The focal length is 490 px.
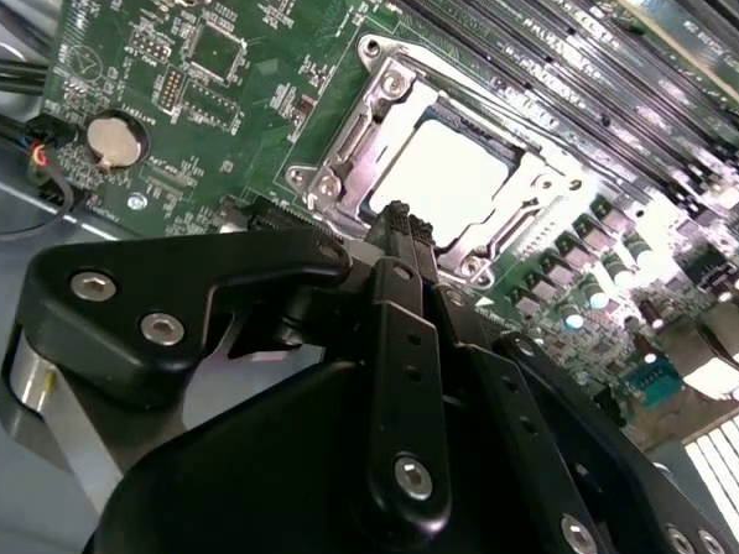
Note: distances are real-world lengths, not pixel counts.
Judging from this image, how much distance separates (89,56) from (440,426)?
178 mm

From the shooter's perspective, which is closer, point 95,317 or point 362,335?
point 95,317

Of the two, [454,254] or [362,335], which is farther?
[454,254]

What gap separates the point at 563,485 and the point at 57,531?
0.413ft

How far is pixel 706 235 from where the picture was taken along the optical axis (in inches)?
8.07

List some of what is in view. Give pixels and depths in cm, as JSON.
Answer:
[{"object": "cpu", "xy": [446, 177], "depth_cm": 18.4}]

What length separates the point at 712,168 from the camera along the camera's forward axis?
0.581ft

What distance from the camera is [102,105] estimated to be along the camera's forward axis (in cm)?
18.0

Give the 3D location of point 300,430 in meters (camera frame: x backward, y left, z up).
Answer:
(-0.071, 0.010, -0.022)

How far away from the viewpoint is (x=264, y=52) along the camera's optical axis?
0.551 ft

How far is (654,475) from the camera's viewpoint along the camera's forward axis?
0.09 m

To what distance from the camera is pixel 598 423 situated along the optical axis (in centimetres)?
10.0

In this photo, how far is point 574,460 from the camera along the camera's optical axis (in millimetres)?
97

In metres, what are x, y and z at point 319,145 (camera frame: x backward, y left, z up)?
(-0.187, 0.019, 0.050)

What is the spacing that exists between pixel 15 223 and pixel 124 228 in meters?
0.04

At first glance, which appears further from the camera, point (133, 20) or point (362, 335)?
point (133, 20)

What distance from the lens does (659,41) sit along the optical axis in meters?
0.16
